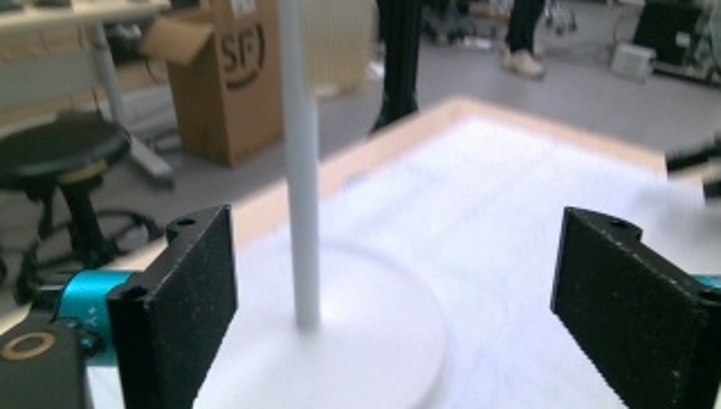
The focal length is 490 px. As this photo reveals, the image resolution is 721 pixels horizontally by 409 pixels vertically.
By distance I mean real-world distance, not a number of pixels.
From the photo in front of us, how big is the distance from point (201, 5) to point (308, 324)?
114.68 inches

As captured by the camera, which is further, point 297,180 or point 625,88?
point 625,88

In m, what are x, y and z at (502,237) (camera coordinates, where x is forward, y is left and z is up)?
(0.492, -0.141, -0.033)

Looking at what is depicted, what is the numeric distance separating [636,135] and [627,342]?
8.619 ft

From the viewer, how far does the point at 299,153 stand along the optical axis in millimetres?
286

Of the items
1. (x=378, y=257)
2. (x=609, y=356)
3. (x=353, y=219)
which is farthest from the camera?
(x=353, y=219)

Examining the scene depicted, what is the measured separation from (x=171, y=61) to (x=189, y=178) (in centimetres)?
44.0

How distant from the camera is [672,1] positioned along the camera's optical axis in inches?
117.91

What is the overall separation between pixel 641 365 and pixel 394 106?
190.4 centimetres

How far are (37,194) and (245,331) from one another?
91.2 cm

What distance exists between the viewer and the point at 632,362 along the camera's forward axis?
0.082 metres

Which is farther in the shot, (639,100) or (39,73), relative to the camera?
(639,100)

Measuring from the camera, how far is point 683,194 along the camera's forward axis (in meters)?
0.573

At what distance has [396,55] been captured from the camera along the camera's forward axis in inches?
72.59

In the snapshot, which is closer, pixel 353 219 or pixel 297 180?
pixel 297 180

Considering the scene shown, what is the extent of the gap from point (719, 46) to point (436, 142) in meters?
3.401

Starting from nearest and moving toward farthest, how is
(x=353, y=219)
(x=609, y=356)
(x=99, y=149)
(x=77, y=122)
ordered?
(x=609, y=356) < (x=353, y=219) < (x=99, y=149) < (x=77, y=122)

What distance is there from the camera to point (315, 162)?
0.963 feet

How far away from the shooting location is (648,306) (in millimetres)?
78

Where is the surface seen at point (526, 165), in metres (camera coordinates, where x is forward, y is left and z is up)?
(0.625, -0.211, 0.050)

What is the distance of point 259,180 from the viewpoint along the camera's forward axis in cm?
187.2

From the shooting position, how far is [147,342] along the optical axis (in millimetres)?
67

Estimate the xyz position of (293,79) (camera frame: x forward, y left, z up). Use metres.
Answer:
(0.259, 0.036, 0.066)
